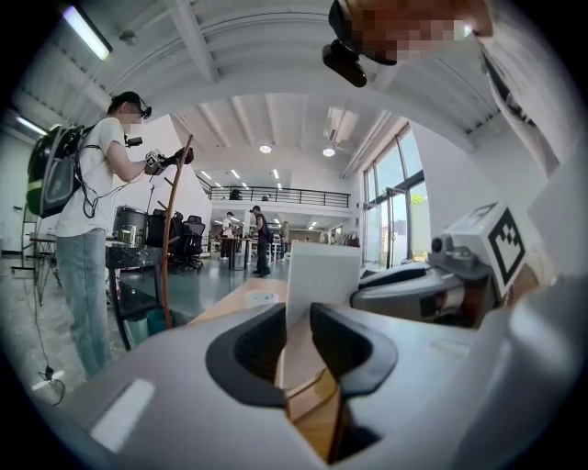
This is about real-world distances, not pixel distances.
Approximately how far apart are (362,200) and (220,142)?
22.373 feet

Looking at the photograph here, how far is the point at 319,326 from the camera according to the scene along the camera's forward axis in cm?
9.0

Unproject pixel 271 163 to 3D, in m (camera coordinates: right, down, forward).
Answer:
(-1.097, -3.228, 5.831)

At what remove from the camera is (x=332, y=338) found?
74 millimetres

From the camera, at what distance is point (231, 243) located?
3019 millimetres

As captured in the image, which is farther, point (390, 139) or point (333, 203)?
point (333, 203)

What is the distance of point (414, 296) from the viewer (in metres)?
0.09

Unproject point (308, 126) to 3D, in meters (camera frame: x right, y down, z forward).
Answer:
(0.491, -4.272, 4.607)

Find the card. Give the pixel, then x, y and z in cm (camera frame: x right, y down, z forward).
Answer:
(321, 274), at (2.2, 3.4, 11.4)

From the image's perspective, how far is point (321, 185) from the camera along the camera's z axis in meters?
6.13

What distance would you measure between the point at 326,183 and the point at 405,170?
349.8 centimetres

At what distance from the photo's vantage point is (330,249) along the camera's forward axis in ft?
0.39

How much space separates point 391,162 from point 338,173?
271.0 centimetres

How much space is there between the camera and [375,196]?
4.86 meters

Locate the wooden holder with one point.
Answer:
(313, 405)

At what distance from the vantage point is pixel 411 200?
312.2 cm

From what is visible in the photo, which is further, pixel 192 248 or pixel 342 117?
pixel 342 117

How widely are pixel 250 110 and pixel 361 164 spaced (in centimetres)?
483.8
